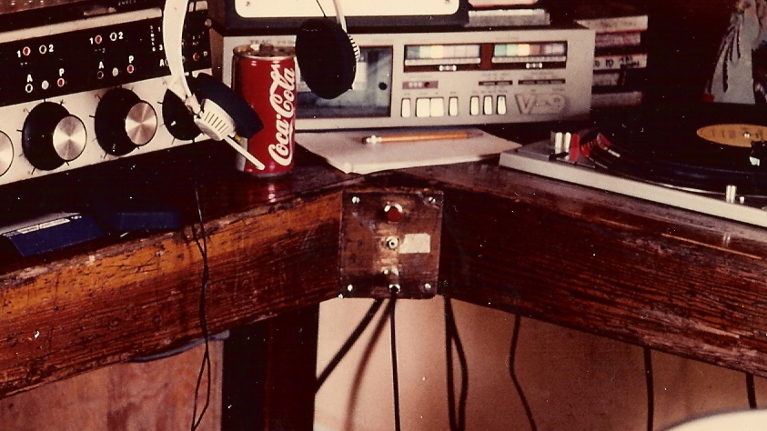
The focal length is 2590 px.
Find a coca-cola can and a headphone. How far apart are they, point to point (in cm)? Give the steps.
Coca-cola can: pixel (271, 104), depth: about 249.6 cm
Headphone: pixel (309, 42), depth: about 239.5 cm
Gap across the image: about 6.3 cm
Depth gap = 249.6 - 239.5 = 10.1 cm
Distance = sqrt(gap across the image^2 + depth gap^2) = sqrt(6.3^2 + 10.1^2) = 11.9 cm
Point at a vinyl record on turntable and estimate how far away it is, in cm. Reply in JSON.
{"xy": [729, 155], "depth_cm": 246.2}
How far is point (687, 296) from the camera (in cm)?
237.5
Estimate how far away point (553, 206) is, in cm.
245.4
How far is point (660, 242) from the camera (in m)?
2.386
